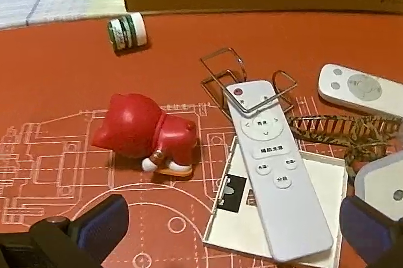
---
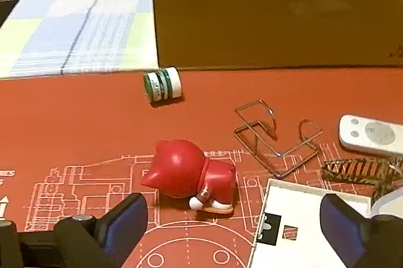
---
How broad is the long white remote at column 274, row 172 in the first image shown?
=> It's about 0.040 m across.
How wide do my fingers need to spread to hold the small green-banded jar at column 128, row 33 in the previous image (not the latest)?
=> Maybe 0.033 m.
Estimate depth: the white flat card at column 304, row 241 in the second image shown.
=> Its depth is about 0.264 m.
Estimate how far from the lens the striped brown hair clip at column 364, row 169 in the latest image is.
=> Looks like 0.318 m.
